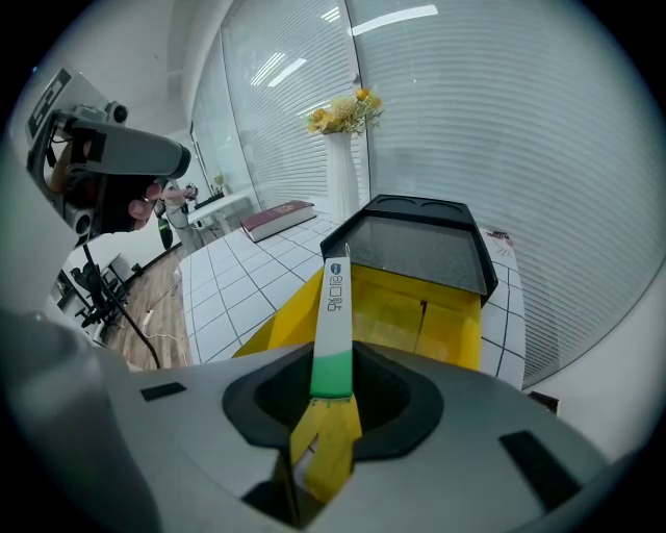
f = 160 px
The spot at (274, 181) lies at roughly 93.3 cm from the camera.
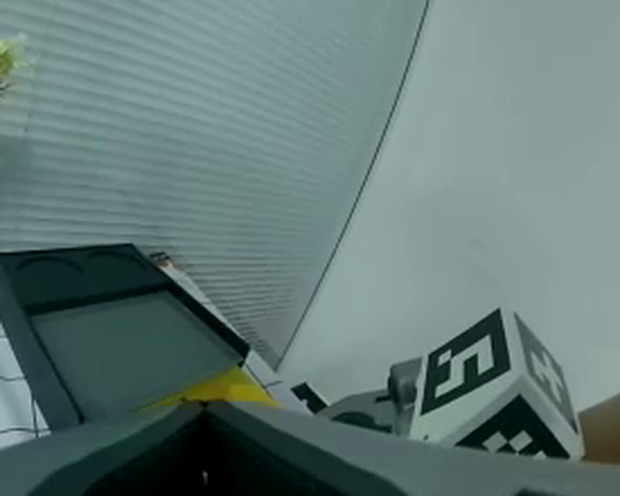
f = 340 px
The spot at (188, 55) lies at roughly 51.6 cm from the camera.
